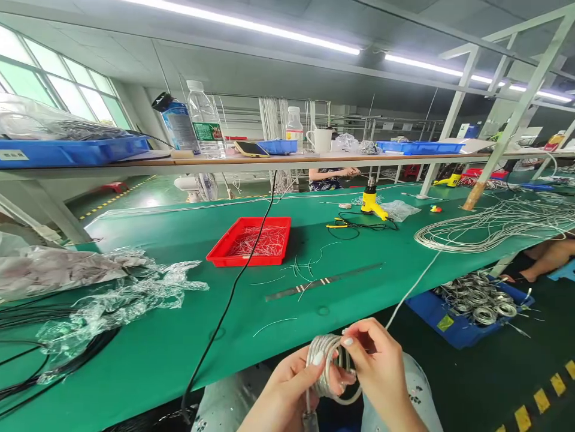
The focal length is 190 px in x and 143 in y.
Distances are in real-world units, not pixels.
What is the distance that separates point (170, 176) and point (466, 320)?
594.4 cm

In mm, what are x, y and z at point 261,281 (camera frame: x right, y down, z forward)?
(-74, 269, 631)

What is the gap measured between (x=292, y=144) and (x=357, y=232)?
0.571 metres

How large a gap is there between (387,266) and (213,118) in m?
0.782

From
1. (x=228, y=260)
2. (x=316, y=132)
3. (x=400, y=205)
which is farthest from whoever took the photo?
(x=400, y=205)

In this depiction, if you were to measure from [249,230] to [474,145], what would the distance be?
4.712 ft

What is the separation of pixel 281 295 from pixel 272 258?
6.31 inches

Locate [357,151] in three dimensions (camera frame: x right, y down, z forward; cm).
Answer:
(29.0, -35.1, 75.3)

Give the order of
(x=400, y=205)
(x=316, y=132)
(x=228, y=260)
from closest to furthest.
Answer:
1. (x=228, y=260)
2. (x=316, y=132)
3. (x=400, y=205)

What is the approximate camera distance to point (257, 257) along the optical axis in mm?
683

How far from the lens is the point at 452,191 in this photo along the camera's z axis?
161.8 centimetres

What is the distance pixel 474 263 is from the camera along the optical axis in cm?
58.5

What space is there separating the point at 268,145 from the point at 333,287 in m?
0.649

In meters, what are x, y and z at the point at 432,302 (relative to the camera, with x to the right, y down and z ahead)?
(0.854, 0.678, 1.003)

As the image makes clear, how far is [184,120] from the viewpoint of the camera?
1.969ft

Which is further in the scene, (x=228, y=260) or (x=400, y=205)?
(x=400, y=205)

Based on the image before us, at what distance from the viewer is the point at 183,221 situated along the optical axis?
4.160ft

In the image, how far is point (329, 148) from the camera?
862mm

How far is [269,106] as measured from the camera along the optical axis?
2.153 meters

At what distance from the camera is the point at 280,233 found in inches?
35.33

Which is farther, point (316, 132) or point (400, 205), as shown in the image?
point (400, 205)

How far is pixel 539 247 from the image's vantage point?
159.5 cm
